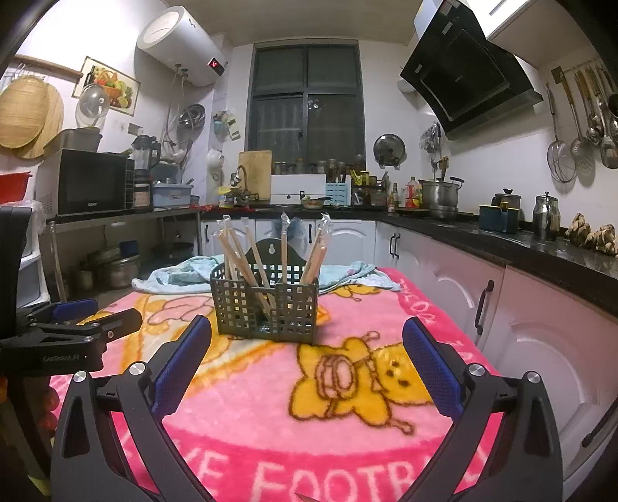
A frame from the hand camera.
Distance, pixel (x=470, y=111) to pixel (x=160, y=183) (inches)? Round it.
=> 73 in
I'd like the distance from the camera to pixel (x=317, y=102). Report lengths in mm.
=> 2014 mm
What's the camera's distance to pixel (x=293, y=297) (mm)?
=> 353 mm
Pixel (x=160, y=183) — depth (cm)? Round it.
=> 120 cm
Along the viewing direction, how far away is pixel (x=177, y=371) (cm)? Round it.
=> 7 cm
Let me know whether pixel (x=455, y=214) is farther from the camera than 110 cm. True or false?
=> False
